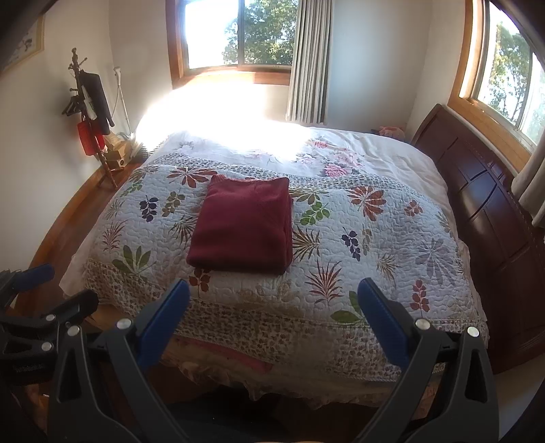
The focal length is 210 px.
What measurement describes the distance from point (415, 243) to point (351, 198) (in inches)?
10.21

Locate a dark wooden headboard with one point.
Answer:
[484, 204]

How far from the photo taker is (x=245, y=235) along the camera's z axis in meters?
0.464

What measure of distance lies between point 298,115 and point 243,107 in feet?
1.989

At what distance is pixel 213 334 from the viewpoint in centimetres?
49.4

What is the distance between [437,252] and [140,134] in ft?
10.235

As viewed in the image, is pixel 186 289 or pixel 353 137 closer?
pixel 186 289

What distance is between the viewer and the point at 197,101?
194.7cm

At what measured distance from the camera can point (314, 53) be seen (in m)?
1.362

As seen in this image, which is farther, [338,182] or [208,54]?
[208,54]

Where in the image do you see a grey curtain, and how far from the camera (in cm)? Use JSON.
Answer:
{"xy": [307, 61], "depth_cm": 143.9}

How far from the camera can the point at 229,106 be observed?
197.7 centimetres

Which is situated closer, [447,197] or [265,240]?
[265,240]

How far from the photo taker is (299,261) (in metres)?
0.473

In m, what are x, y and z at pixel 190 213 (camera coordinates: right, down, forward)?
(-0.242, -0.029, 0.577)

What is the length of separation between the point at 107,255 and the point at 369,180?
36.09 inches

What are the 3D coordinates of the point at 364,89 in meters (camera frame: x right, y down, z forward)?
(0.887, -1.317, 1.610)

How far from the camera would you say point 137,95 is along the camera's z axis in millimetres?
1906

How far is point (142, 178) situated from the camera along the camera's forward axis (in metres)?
0.628
